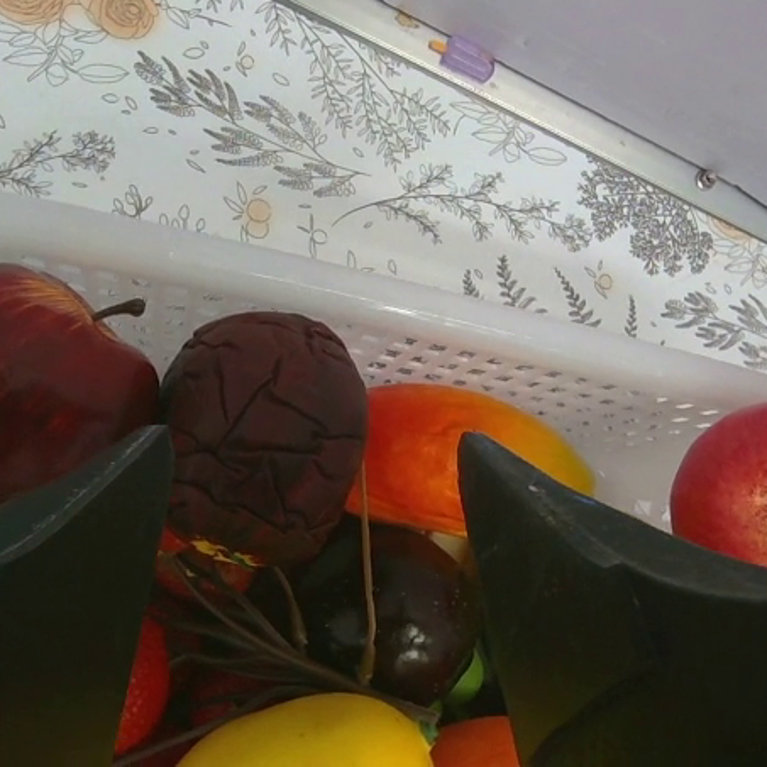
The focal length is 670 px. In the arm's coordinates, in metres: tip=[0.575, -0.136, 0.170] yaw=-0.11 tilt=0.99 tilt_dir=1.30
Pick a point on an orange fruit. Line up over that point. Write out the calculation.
Orange fruit: pixel (476, 742)
Spot straight below the gripper: (298, 445)
Error right in the picture ≈ 0.058 m
Error up in the picture ≈ -0.087 m
Picture right, in the arm's axes = (cos(yaw), sin(yaw)) = (cos(-0.11), sin(-0.11)) = (0.994, -0.110)
Picture up, in the arm's axes = (-sin(yaw), cos(yaw)) = (0.110, 0.994)
Move = error right × picture right + error up × picture up = 0.058 × (0.994, -0.110) + (-0.087) × (0.110, 0.994) = (0.048, -0.093) m
Goal = tip + move = (0.575, -0.136) + (0.048, -0.093) = (0.623, -0.229) m
Length of the move = √(0.048² + (-0.093)²) = 0.105 m
Already lined up (within 0.02 m)? 0.105 ≥ 0.02, so no
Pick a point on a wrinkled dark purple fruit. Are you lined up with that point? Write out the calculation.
Wrinkled dark purple fruit: pixel (261, 402)
Spot straight below the gripper: (298, 445)
Error right in the picture ≈ -0.009 m
Error up in the picture ≈ 0.011 m
Picture right, in the arm's axes = (cos(yaw), sin(yaw)) = (cos(-0.11), sin(-0.11)) = (0.994, -0.110)
Picture up, in the arm's axes = (-sin(yaw), cos(yaw)) = (0.110, 0.994)
Move = error right × picture right + error up × picture up = -0.009 × (0.994, -0.110) + 0.011 × (0.110, 0.994) = (-0.008, 0.012) m
Goal = tip + move = (0.575, -0.136) + (-0.008, 0.012) = (0.567, -0.124) m
Length of the move = √((-0.008)² + 0.012²) = 0.014 m
Lined up (within 0.02 m)? 0.014 < 0.02, so yes
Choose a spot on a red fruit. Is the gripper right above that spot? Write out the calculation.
Red fruit: pixel (149, 681)
Spot straight below the gripper: (298, 445)
Error right in the picture ≈ -0.035 m
Error up in the picture ≈ -0.067 m
Picture right, in the arm's axes = (cos(yaw), sin(yaw)) = (cos(-0.11), sin(-0.11)) = (0.994, -0.110)
Picture up, in the arm's axes = (-sin(yaw), cos(yaw)) = (0.110, 0.994)
Move = error right × picture right + error up × picture up = -0.035 × (0.994, -0.110) + (-0.067) × (0.110, 0.994) = (-0.042, -0.063) m
Goal = tip + move = (0.575, -0.136) + (-0.042, -0.063) = (0.533, -0.199) m
Length of the move = √((-0.042)² + (-0.063)²) = 0.076 m
Lined up (within 0.02 m)? 0.076 ≥ 0.02, so no
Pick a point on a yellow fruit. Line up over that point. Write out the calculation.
Yellow fruit: pixel (322, 728)
Spot straight below the gripper: (298, 445)
Error right in the picture ≈ 0.008 m
Error up in the picture ≈ -0.072 m
Picture right, in the arm's axes = (cos(yaw), sin(yaw)) = (cos(-0.11), sin(-0.11)) = (0.994, -0.110)
Picture up, in the arm's axes = (-sin(yaw), cos(yaw)) = (0.110, 0.994)
Move = error right × picture right + error up × picture up = 0.008 × (0.994, -0.110) + (-0.072) × (0.110, 0.994) = (0.000, -0.072) m
Goal = tip + move = (0.575, -0.136) + (0.000, -0.072) = (0.575, -0.208) m
Length of the move = √(0.000² + (-0.072)²) = 0.072 m
Already lined up (within 0.02 m)? 0.072 ≥ 0.02, so no
